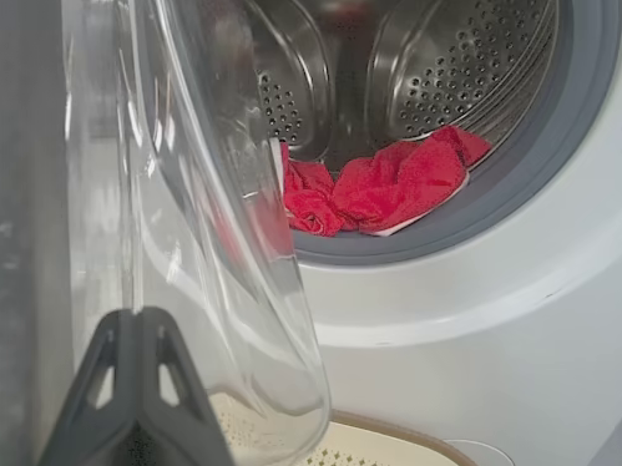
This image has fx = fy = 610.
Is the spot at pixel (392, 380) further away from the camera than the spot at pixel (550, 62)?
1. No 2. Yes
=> 2
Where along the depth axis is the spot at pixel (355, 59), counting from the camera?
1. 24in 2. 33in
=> 2
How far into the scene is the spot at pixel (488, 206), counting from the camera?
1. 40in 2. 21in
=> 2
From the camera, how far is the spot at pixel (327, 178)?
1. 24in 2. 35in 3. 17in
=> 1
